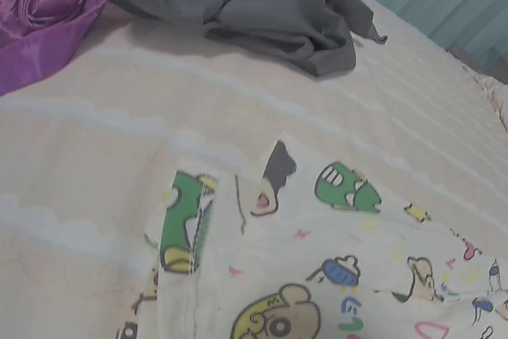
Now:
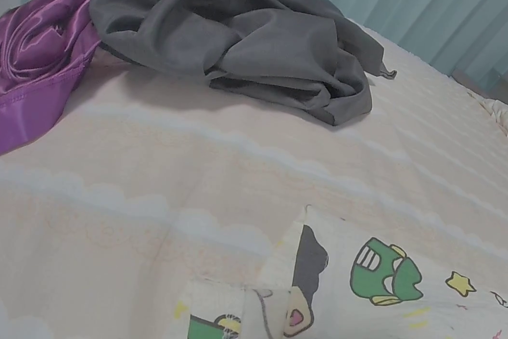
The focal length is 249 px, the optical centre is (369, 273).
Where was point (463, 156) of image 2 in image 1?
[443, 119]
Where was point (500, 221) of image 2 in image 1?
[472, 179]
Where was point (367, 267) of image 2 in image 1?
[331, 182]
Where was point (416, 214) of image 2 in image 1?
[385, 156]
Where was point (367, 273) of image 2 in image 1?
[330, 187]
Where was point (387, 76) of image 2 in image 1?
[377, 41]
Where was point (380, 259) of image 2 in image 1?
[343, 179]
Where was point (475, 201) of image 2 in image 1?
[447, 158]
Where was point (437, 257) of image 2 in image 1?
[399, 192]
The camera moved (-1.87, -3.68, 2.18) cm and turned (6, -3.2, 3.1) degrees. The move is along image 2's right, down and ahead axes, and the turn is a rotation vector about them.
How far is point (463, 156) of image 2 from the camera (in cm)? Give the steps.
Match in image 1: (443, 119)
Lens distortion: too large to triangulate
Estimated depth ≈ 36.1 cm
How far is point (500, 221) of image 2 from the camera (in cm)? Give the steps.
Match in image 1: (472, 179)
Lens distortion: too large to triangulate
Estimated depth ≈ 31.0 cm
